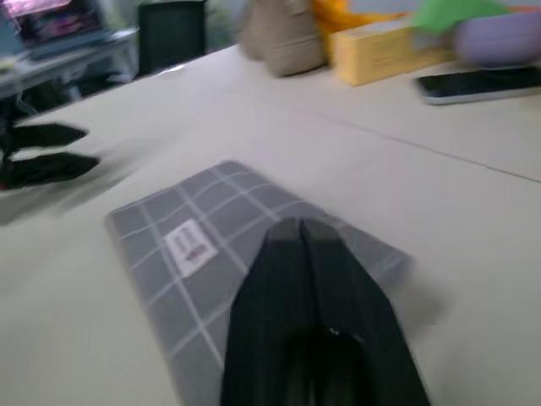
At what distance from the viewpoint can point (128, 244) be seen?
0.250 metres

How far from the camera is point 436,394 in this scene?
0.454ft

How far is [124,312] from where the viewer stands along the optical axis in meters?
0.200

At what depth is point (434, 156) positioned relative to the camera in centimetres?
28.5

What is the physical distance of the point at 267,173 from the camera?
0.998 feet

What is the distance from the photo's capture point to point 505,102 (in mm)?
333

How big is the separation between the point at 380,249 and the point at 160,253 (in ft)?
0.474

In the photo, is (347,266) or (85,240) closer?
(347,266)

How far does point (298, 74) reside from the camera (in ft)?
1.743

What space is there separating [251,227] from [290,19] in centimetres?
40.5

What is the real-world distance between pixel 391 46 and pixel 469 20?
0.330ft

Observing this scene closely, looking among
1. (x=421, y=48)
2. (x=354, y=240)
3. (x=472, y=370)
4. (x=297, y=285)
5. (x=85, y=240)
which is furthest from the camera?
(x=421, y=48)

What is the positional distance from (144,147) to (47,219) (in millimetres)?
145

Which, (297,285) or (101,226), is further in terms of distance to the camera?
(101,226)

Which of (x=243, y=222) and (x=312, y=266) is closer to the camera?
(x=312, y=266)

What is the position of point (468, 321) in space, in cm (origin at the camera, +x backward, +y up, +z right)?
(-16.1, -5.8, 9.8)

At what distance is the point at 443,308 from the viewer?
0.168m

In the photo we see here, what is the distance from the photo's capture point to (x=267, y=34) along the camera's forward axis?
0.510 metres

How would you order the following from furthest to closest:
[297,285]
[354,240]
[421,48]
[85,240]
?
[421,48] > [85,240] > [354,240] > [297,285]

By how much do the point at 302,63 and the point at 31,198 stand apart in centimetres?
41.3

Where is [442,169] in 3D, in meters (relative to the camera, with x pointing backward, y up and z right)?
(-0.269, 0.026, 0.141)

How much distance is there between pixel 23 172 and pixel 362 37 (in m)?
0.425

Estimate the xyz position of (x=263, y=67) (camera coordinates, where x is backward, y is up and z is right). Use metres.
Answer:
(-0.595, 0.240, -0.007)
